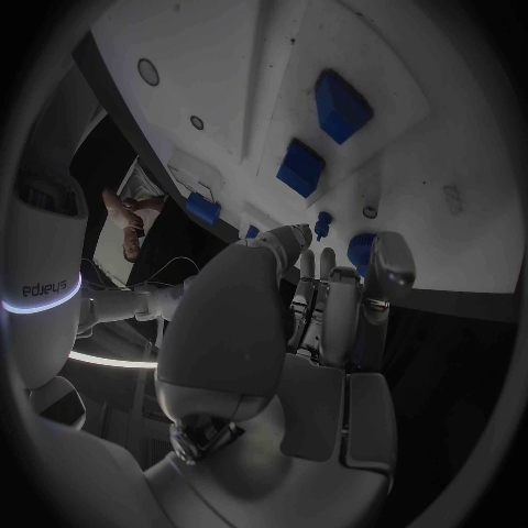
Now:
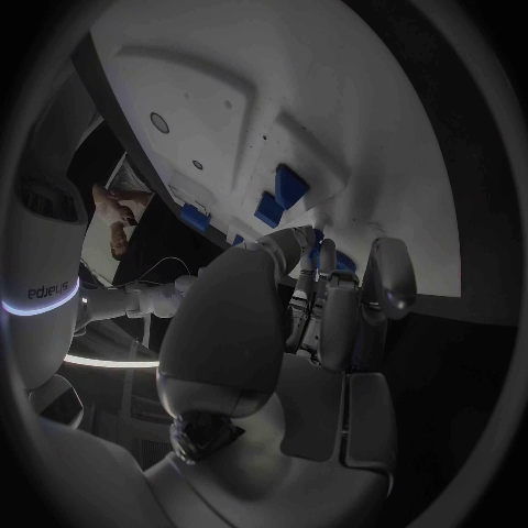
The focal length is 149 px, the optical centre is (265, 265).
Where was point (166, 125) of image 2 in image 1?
[156, 72]
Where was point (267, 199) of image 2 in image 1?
[296, 152]
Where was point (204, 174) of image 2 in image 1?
[206, 138]
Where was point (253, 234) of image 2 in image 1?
[268, 223]
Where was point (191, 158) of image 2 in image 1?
[189, 115]
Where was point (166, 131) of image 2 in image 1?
[156, 81]
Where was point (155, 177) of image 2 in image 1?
[160, 169]
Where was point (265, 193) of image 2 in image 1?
[293, 141]
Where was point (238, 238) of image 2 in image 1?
[251, 230]
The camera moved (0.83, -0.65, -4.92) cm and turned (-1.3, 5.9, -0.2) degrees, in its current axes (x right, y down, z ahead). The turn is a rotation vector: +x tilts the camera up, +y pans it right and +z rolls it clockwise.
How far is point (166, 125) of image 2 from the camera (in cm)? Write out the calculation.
Same point in image 1: (156, 72)
Lens distortion: too large to triangulate
Estimated depth ≈ 8.6 cm
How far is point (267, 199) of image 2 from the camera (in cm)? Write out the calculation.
Same point in image 1: (296, 152)
Lens distortion: too large to triangulate
Estimated depth ≈ 11.7 cm
